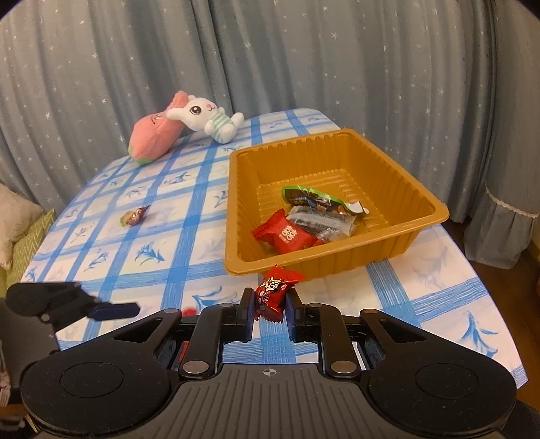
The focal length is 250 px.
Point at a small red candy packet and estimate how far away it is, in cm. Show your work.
Location: (274, 292)
Endpoints: (263, 317), (287, 269)
Size in the image = √((287 - 263)² + (317 - 269)²) = 54 px
Actual size ≈ 3.0 cm
Distance = focal length · actual size / size in the image = 250 · 3.0 / 54 = 13.9 cm
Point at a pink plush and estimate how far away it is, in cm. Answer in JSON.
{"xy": [154, 135], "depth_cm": 57.9}
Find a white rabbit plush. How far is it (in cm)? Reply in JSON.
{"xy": [206, 117], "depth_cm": 56.1}
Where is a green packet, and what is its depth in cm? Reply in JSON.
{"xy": [316, 199], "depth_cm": 31.1}
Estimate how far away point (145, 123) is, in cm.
58.7
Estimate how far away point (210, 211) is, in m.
0.388
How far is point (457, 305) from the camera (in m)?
0.184
